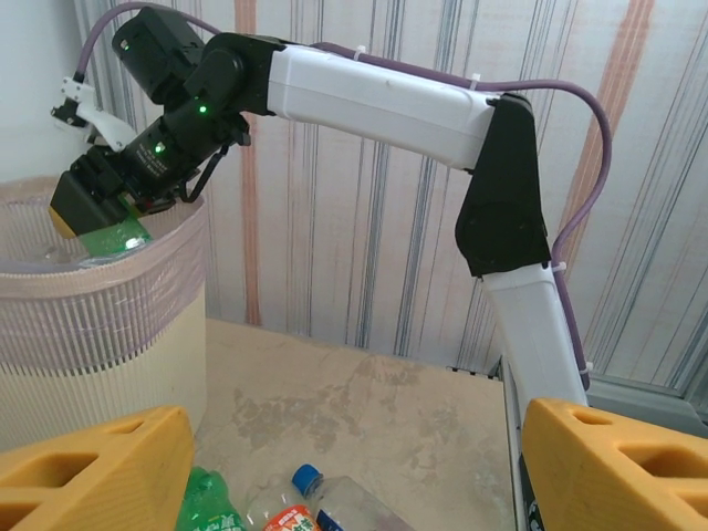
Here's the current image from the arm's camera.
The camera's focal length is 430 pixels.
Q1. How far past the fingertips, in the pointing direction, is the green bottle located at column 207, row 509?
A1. Approximately 19.9cm.

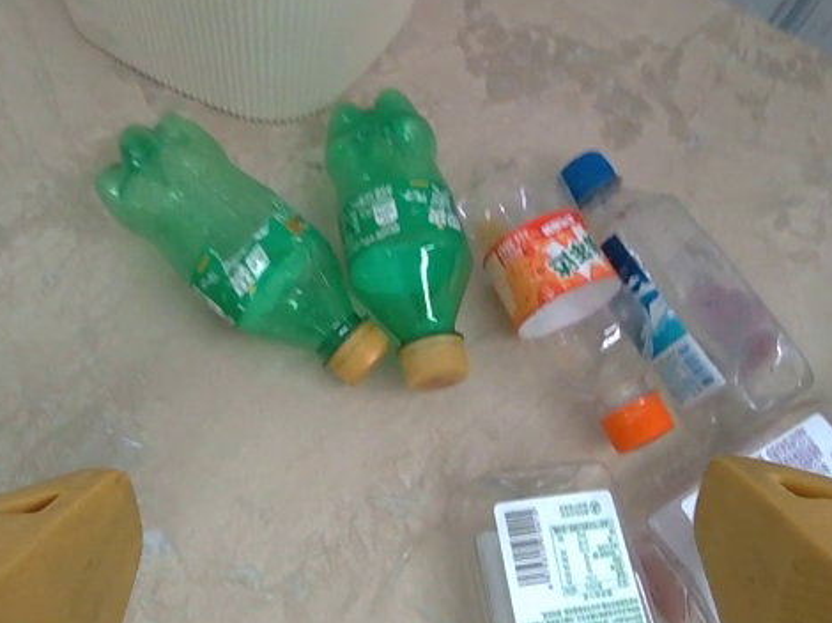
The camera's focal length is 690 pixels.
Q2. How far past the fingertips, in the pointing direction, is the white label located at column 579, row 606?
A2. Approximately 10.7cm.

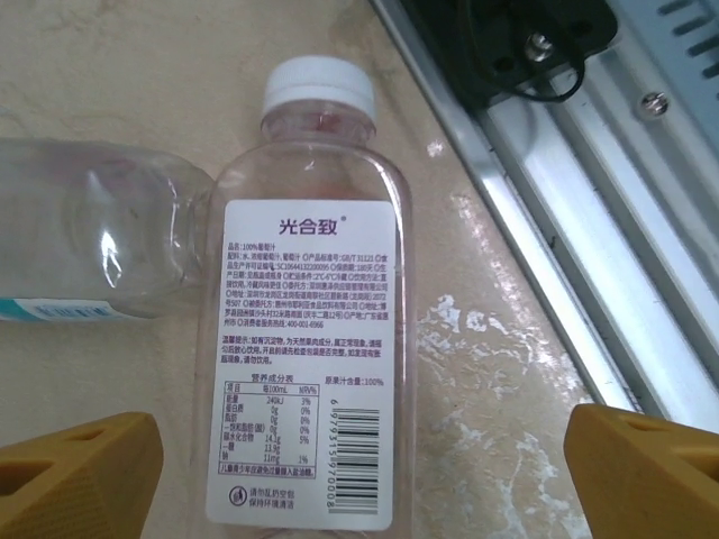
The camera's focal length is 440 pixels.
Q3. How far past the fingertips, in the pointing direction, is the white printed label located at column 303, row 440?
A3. Approximately 2.0cm.

